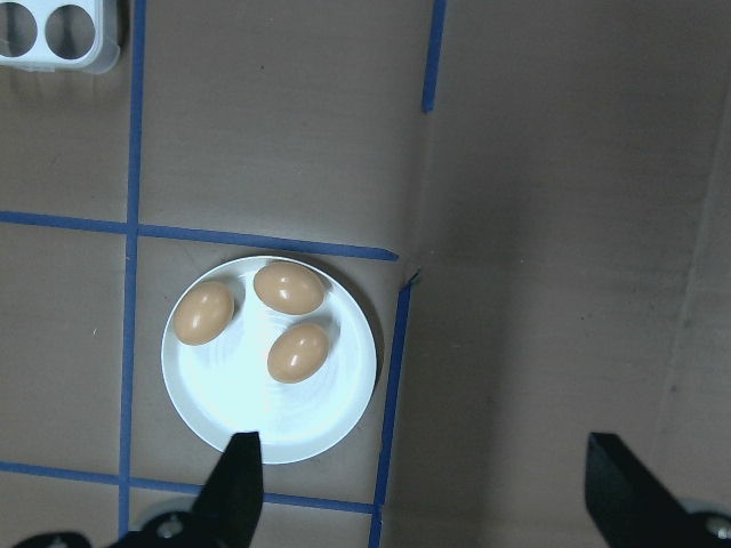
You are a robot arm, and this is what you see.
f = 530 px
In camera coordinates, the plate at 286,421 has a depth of 0.469 m.
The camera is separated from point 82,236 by 0.455 m.
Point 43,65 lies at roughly 0.404 m from the camera.
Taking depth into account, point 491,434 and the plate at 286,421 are 0.182 m apart.
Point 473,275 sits 0.445 m from the camera.
